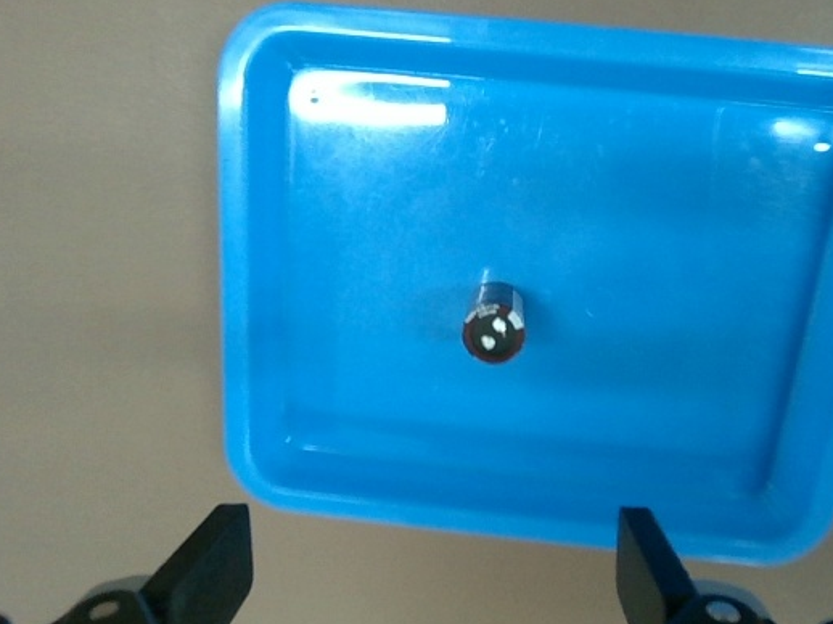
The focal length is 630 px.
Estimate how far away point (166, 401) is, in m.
0.37
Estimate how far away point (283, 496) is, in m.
0.34
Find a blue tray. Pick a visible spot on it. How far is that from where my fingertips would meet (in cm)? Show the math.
Where the fingertips would meet: pixel (433, 541), depth ~ 16.4 cm
Blue tray: pixel (695, 206), depth ~ 32.1 cm
Ahead = object depth - fingertip depth = 32.1 - 16.4 = 15.7 cm
Right of the fingertips ~ 12.5 cm
Down from the fingertips ~ -11.4 cm
Total distance = sqrt(ahead**2 + right**2 + down**2) = sqrt(15.7**2 + 12.5**2 + (-11.4)**2) = 23.1 cm
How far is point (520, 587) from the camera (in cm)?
38.8
